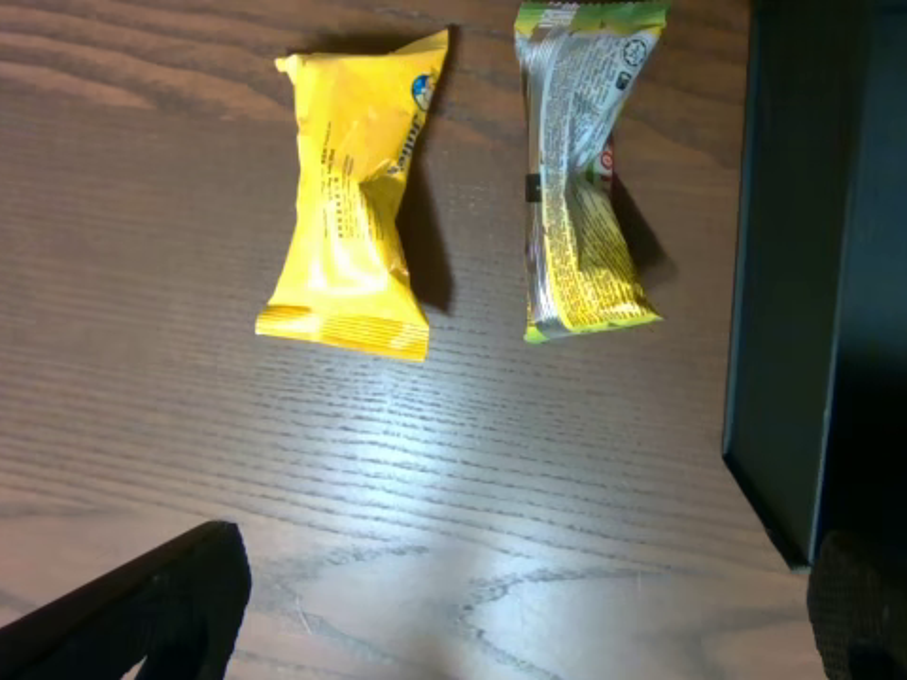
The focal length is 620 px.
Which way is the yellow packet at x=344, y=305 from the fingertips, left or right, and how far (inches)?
left 2.6 inches
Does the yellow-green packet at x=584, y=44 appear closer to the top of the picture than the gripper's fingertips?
yes
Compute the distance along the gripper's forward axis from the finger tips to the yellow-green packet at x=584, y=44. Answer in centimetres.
approximately 15.1 centimetres
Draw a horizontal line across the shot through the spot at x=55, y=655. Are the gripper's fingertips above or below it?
above
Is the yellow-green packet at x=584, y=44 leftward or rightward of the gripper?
right
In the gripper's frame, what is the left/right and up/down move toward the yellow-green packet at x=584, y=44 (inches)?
right 0.8 inches, up 2.8 inches
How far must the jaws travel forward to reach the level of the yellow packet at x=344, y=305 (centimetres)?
approximately 13.6 centimetres
